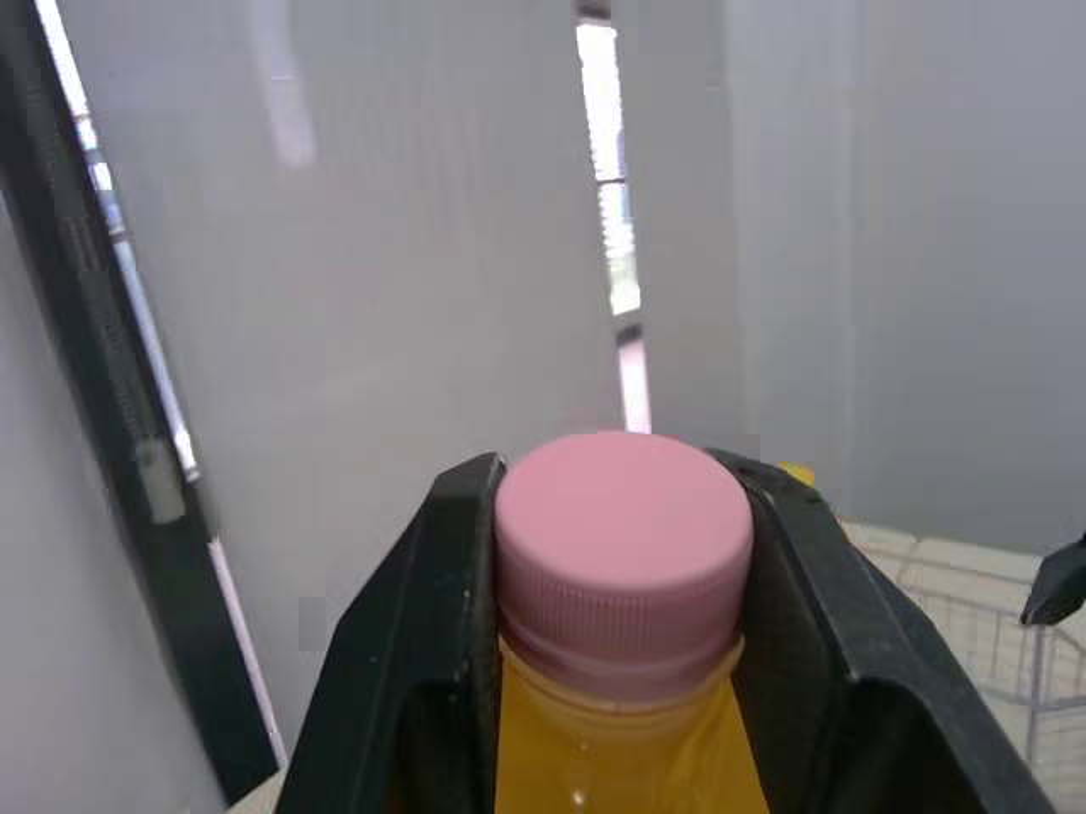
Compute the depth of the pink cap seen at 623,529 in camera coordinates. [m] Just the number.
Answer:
0.074
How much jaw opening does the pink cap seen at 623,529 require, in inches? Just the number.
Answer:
1.1
